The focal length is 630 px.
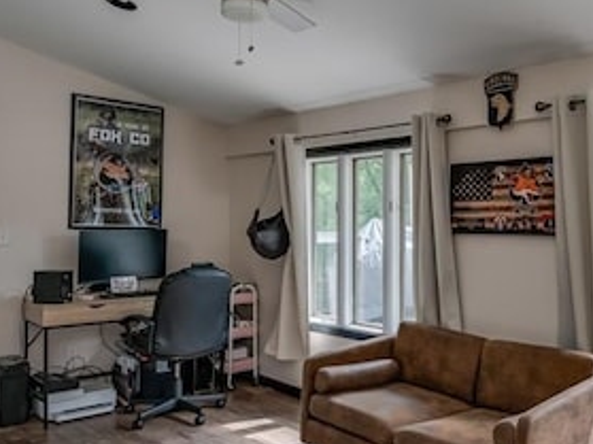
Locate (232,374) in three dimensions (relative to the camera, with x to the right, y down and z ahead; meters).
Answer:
(-0.47, 1.26, 5.41)

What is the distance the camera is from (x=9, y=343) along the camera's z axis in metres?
4.96

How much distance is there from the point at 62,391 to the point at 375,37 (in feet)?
10.5

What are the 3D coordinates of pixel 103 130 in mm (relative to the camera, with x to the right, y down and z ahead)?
(-1406, -695, 5281)

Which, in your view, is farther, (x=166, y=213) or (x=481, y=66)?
(x=166, y=213)

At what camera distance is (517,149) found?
3258 millimetres

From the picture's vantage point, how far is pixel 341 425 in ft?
10.3

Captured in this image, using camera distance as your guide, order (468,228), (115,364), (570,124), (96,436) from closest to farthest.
1. (570,124)
2. (468,228)
3. (96,436)
4. (115,364)

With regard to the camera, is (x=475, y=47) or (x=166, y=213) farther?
(x=166, y=213)

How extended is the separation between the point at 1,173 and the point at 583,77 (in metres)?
3.96

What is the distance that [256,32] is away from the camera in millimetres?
3734

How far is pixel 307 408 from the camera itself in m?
3.39

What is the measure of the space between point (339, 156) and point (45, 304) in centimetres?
219

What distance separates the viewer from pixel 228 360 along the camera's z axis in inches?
204

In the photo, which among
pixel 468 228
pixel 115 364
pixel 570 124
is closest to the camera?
pixel 570 124

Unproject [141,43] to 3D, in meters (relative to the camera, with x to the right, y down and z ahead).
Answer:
(-0.92, -1.12, 4.30)

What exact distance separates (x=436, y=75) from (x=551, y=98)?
0.78 m

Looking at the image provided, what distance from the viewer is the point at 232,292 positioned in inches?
203

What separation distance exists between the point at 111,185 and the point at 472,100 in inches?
120

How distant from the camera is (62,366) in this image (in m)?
5.14

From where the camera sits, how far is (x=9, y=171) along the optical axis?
496 cm

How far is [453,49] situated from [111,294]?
3.10m
